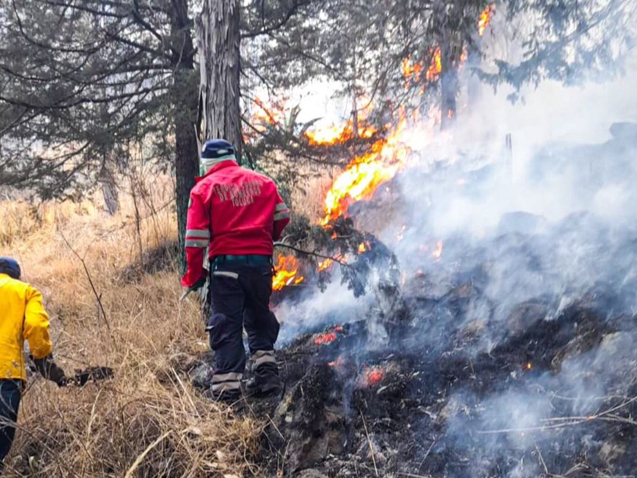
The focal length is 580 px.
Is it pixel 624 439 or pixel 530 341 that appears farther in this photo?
pixel 530 341

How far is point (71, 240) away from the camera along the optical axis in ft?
37.1

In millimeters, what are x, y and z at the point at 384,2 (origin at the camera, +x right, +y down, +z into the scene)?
(905, -3247, 7923)

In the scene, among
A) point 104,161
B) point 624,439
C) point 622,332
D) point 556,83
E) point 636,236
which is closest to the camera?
point 624,439

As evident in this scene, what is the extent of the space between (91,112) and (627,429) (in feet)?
21.1

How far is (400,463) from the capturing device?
366 cm

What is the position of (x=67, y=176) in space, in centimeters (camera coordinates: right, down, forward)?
(-310, -77, 709)

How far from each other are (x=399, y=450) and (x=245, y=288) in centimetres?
168

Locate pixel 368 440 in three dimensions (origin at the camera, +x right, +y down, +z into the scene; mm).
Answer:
(336, 1366, 3898)

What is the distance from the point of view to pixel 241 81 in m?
7.92

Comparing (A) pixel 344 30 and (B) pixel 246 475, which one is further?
(A) pixel 344 30

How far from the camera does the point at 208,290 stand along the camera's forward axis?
579 centimetres

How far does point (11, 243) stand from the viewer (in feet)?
39.9

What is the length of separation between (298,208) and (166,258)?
276 centimetres

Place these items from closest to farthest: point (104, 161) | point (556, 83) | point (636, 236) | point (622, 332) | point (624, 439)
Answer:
point (624, 439), point (622, 332), point (636, 236), point (104, 161), point (556, 83)

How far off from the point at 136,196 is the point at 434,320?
5606 mm

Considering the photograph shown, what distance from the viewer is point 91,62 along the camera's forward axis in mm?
7025

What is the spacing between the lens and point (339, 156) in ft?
24.7

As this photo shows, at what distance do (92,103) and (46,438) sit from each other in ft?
14.9

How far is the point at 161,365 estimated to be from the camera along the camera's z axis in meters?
4.99

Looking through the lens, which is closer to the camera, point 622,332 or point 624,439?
point 624,439

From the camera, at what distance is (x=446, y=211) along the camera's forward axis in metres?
8.79

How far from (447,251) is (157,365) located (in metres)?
3.93
